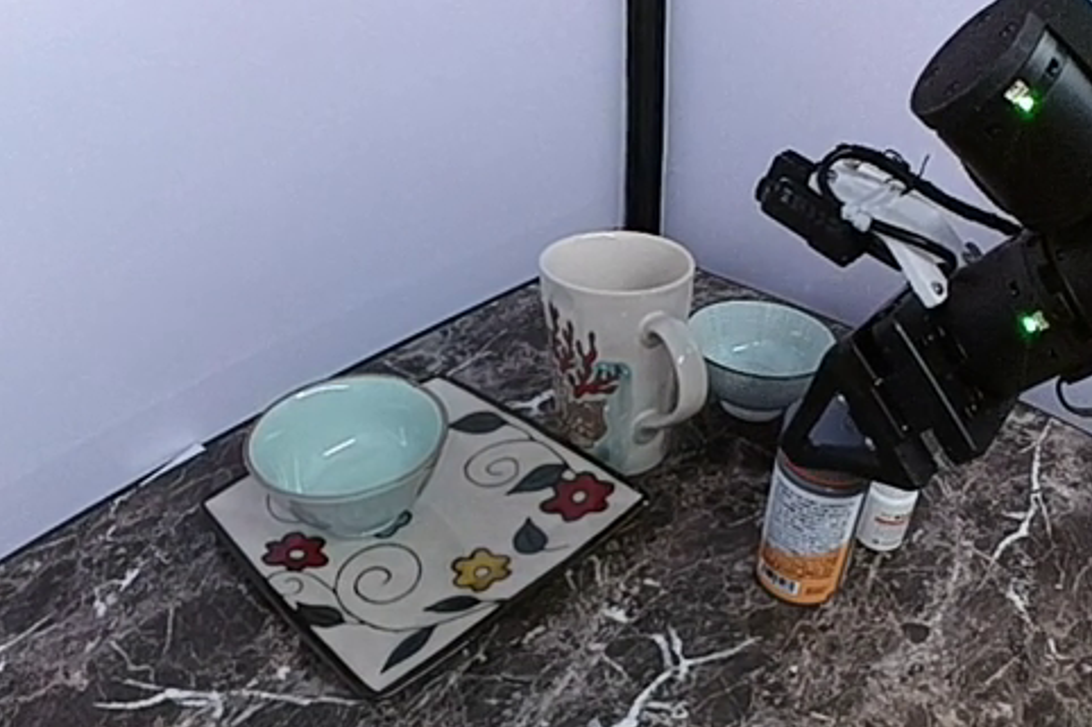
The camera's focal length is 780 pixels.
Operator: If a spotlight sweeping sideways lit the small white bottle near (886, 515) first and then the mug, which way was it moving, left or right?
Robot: left
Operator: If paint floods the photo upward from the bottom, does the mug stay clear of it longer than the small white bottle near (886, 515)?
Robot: yes
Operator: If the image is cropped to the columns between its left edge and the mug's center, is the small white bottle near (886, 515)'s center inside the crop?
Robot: no
